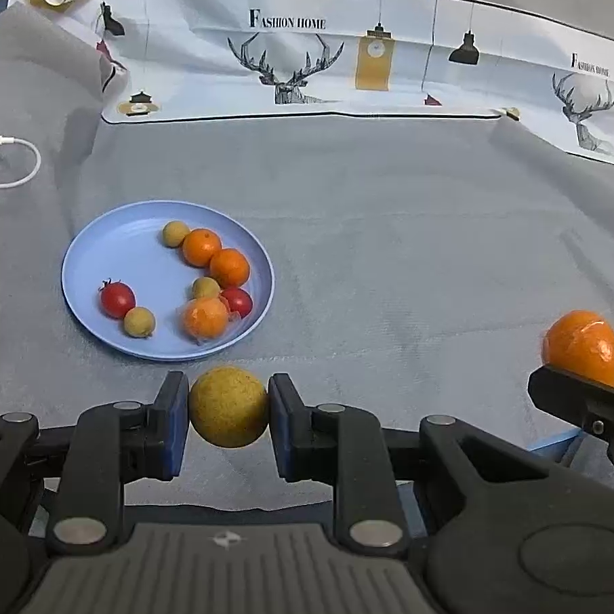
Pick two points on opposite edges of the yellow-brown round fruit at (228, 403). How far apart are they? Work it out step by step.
Physical size ≈ 2.2 cm
Edges: (228, 366), (228, 447)
Apparent size = 447 - 366 = 81 px
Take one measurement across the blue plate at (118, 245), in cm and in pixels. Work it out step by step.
Physical size ≈ 19.5 cm
Edges: (62, 280), (273, 280)
Apparent size = 273 - 62 = 211 px
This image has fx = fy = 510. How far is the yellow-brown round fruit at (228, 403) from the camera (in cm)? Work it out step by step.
Depth = focal length · physical size / apparent size = 510 · 2.2 / 81 = 13.9 cm
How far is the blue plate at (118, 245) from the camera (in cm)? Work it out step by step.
Depth = focal length · physical size / apparent size = 510 · 19.5 / 211 = 47.1 cm
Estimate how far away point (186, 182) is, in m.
0.598
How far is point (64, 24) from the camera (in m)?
0.571
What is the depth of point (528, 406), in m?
0.412
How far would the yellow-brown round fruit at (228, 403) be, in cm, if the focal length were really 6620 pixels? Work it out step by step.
Depth = focal length · physical size / apparent size = 6620 · 2.2 / 81 = 179.8 cm
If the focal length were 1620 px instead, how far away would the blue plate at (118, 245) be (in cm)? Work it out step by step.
Depth = focal length · physical size / apparent size = 1620 · 19.5 / 211 = 149.7 cm
